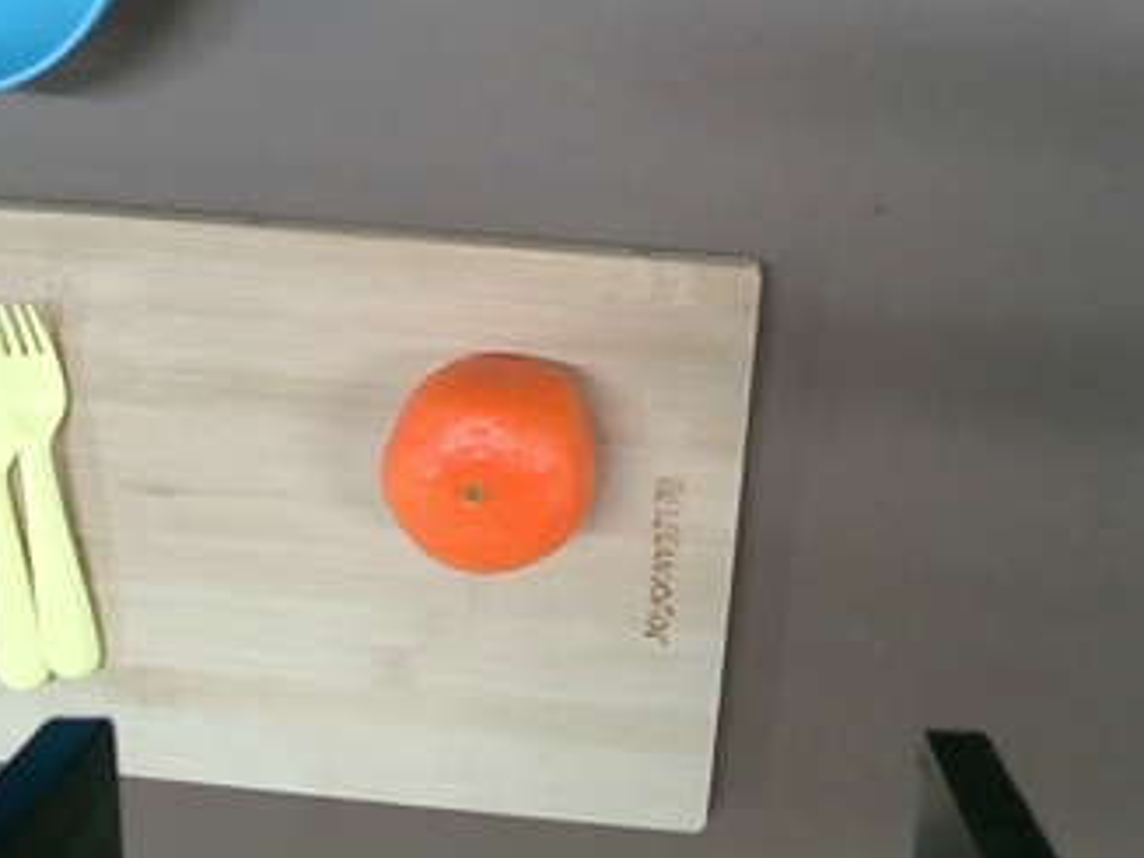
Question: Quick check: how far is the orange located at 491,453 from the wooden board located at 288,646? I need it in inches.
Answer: Approximately 6 in

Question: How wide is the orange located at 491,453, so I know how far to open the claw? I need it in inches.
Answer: Approximately 3 in

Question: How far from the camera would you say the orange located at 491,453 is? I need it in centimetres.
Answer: Approximately 45 cm

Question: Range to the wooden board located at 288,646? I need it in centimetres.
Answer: Approximately 54 cm

